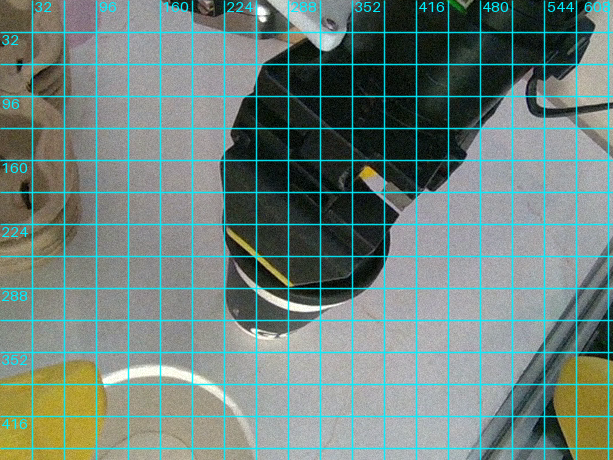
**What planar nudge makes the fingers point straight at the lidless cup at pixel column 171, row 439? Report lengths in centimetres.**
8.8 cm to the left / 15.5 cm down

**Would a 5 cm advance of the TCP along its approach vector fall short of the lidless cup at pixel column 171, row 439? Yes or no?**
yes

